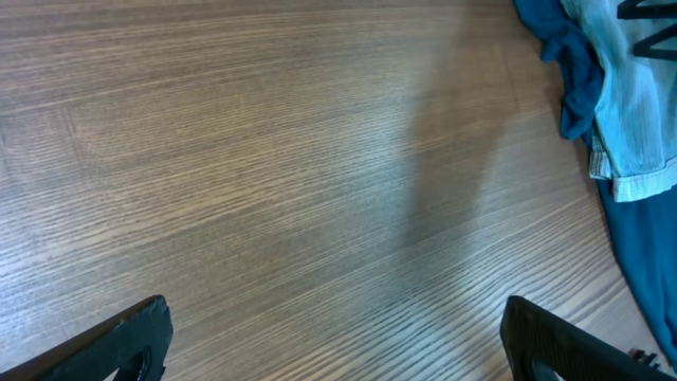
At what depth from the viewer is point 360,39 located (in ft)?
1.08

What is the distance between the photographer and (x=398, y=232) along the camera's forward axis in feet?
1.05

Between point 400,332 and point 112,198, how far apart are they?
0.25 m

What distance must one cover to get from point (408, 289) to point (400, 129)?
152 mm

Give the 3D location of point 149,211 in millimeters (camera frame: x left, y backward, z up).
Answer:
(132, -237, -14)

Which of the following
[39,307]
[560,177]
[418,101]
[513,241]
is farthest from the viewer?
[560,177]

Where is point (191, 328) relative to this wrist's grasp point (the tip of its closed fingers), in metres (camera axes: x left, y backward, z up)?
(0.103, -0.144, -0.063)

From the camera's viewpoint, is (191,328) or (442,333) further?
(442,333)

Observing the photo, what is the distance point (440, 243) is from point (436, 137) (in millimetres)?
109

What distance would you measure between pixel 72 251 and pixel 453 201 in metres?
0.32

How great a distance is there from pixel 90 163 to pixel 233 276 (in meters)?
0.12

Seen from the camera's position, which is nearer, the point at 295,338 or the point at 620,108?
the point at 295,338

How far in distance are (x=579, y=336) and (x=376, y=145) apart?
0.865ft

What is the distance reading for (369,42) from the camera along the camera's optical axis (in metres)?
0.33

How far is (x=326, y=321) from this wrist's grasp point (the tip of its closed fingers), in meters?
0.20

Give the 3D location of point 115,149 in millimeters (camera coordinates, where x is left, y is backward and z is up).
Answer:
(153, -233, 28)

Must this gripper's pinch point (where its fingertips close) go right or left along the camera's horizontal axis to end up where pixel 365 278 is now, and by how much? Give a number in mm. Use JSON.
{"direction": "right", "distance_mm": 24}

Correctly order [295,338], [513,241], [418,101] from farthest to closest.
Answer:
[513,241], [418,101], [295,338]

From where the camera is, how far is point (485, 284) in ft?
1.18

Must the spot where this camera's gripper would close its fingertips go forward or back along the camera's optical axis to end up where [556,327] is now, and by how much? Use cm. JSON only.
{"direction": "back", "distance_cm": 2.2}

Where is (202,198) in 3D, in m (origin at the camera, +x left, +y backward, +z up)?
(0.101, -0.253, -0.005)

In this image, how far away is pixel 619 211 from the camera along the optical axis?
45.7 centimetres

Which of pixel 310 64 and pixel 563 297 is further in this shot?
pixel 563 297

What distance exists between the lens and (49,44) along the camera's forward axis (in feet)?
0.73

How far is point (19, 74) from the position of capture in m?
0.22

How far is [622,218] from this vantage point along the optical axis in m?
0.46

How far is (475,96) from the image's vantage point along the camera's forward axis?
387mm
